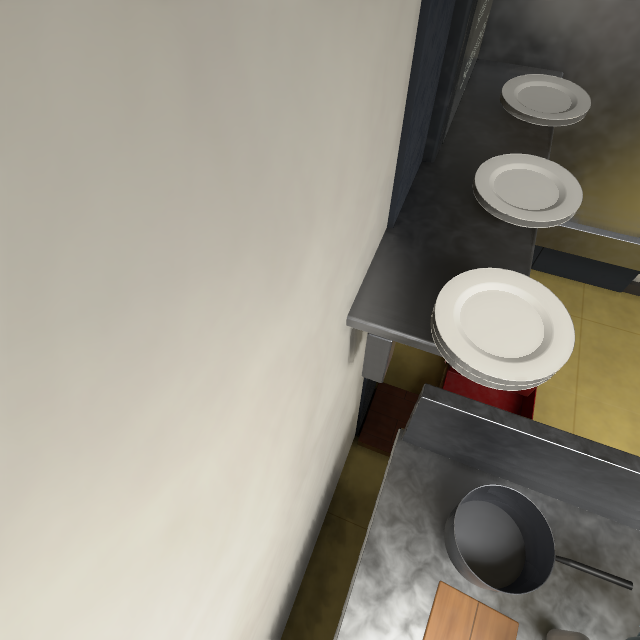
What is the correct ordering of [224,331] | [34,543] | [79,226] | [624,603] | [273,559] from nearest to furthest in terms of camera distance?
[79,226] < [34,543] < [224,331] < [273,559] < [624,603]

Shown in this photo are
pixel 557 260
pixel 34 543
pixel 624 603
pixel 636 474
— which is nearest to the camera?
pixel 34 543

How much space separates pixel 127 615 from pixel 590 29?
1884 mm

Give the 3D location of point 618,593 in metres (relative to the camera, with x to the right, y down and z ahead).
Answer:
(0.901, 0.826, 1.248)

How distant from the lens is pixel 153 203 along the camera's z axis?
0.22m

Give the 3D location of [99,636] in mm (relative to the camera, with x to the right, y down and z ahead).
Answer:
(-167, 240, 313)

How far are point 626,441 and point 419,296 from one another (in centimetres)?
225.1

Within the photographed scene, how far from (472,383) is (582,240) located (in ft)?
3.48

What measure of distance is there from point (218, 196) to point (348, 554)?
2237 millimetres

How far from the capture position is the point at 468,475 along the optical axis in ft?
4.74

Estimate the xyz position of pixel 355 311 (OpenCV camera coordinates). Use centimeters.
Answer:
(7.9, -1.9, 91.8)

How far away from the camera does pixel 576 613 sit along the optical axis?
122.4cm

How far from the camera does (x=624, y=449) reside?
2.36 meters

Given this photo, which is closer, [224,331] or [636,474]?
[224,331]

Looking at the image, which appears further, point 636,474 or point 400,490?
point 400,490

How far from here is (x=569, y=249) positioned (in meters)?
1.98

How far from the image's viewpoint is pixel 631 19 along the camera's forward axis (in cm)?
129.8

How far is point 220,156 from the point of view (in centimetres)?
26.9

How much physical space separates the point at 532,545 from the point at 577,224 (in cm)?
140.0

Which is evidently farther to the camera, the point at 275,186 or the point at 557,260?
the point at 557,260

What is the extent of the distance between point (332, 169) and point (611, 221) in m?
1.87

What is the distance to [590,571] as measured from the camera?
1.11 meters

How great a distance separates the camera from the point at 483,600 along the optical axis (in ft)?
4.09
